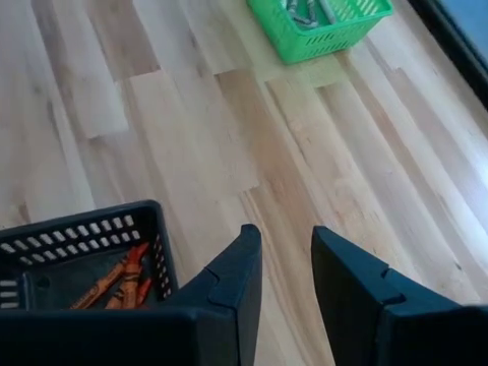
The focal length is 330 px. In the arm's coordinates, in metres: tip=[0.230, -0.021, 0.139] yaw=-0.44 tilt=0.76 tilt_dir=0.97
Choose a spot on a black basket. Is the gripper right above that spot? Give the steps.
Black basket: pixel (26, 267)
Going straight down, the gripper lands at: (243, 283)
Gap right in the image ≈ -0.147 m
Gap up in the image ≈ 0.005 m
Image right, in the arm's axes = (cos(yaw), sin(yaw)) = (cos(-0.44), sin(-0.44)) = (0.905, -0.426)
Image up, in the arm's axes = (-sin(yaw), cos(yaw)) = (0.426, 0.905)
Move = gap right × image right + gap up × image up = -0.147 × (0.905, -0.426) + 0.005 × (0.426, 0.905) = (-0.131, 0.067) m
New position = tip + move = (0.230, -0.021) + (-0.131, 0.067) = (0.099, 0.046) m
Length of the move = √((-0.131)² + 0.067²) = 0.147 m
Lined up (within 0.02 m)? 0.147 ≥ 0.02, so no
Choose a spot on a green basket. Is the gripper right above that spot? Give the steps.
Green basket: pixel (302, 44)
Going straight down, the gripper lands at: (243, 283)
Gap right in the image ≈ 0.044 m
Gap up in the image ≈ 0.205 m
Image right, in the arm's axes = (cos(yaw), sin(yaw)) = (cos(-0.44), sin(-0.44)) = (0.905, -0.426)
Image up, in the arm's axes = (-sin(yaw), cos(yaw)) = (0.426, 0.905)
Move = gap right × image right + gap up × image up = 0.044 × (0.905, -0.426) + 0.205 × (0.426, 0.905) = (0.127, 0.167) m
New position = tip + move = (0.230, -0.021) + (0.127, 0.167) = (0.357, 0.146) m
Length of the move = √(0.127² + 0.167²) = 0.210 m
Lined up (within 0.02 m)? 0.210 ≥ 0.02, so no
